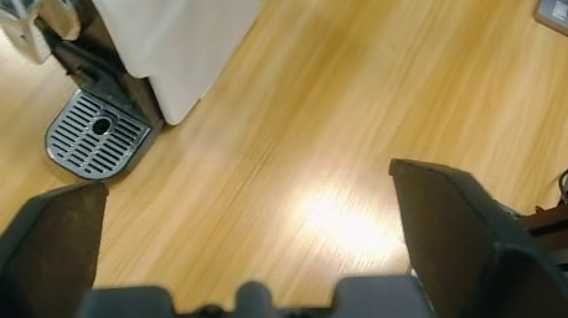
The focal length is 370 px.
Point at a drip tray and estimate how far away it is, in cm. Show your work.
Position in the image: (93, 140)
Opposite edges: (58, 116), (130, 161)
Size in the image = √((130 − 58)² + (161 − 116)²) = 85 px
Actual size ≈ 8.4 cm
Depth = focal length × actual size ÷ size in the image = 370 × 8.4 ÷ 85 = 36.6 cm
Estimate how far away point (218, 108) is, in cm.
39.3
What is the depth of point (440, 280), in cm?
9.3
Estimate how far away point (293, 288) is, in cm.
34.8
